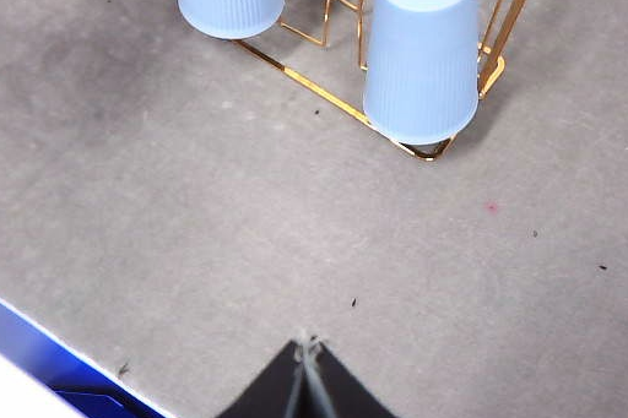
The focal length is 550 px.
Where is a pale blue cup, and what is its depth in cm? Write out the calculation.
Position in the image: (421, 79)
Opposite edges: (369, 49), (476, 49)
Size in the image = 476 - 369 = 107 px
Physical size: about 6.5 cm
Depth = focal length * physical size / size in the image = 550 * 6.5 / 107 = 33.4 cm
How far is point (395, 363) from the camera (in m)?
0.377
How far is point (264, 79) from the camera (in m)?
0.463
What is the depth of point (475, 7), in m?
0.320
